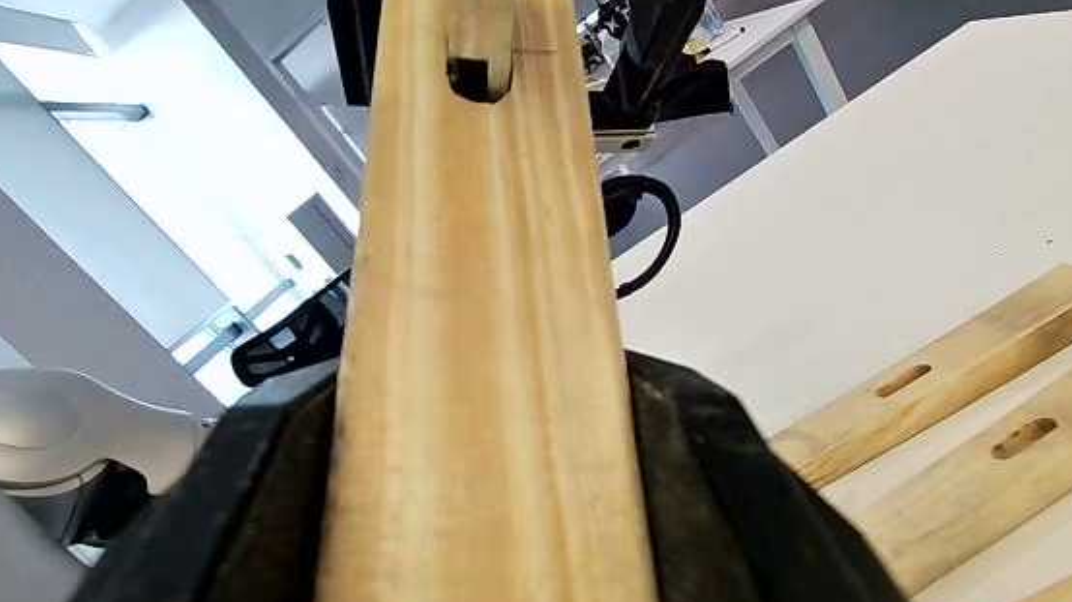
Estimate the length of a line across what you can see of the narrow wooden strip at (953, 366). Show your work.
Actual span ≈ 3.6 cm
Endpoints: (938, 340), (974, 400)
Span in pixels = √((974 - 938)² + (400 - 340)²) = 70 px
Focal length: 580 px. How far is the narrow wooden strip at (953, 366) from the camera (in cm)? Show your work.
Depth = focal length · actual span / span in pixels = 580 · 3.6 / 70 = 29.8 cm
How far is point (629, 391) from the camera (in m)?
0.080
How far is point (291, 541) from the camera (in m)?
0.068
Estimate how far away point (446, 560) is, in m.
0.068
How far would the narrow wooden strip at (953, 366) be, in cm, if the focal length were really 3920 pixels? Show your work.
Depth = focal length · actual span / span in pixels = 3920 · 3.6 / 70 = 201.6 cm
